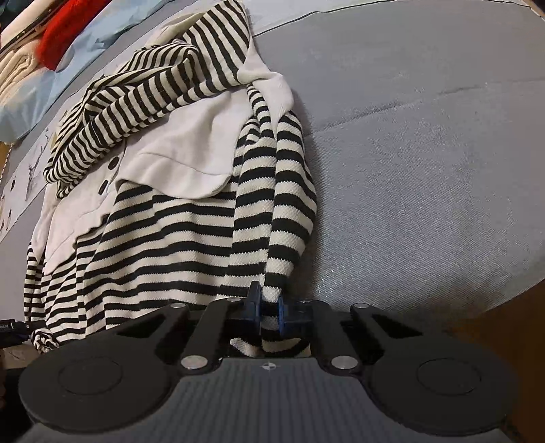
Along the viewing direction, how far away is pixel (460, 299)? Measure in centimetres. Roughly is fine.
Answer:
Around 14 centimetres.
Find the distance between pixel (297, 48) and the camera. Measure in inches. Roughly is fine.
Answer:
Around 10 inches.
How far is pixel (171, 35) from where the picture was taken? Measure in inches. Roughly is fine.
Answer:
Around 11 inches.
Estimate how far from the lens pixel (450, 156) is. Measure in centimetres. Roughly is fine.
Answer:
Around 17 centimetres.
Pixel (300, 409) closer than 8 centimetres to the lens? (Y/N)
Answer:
Y.
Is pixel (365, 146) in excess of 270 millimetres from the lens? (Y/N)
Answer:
N.
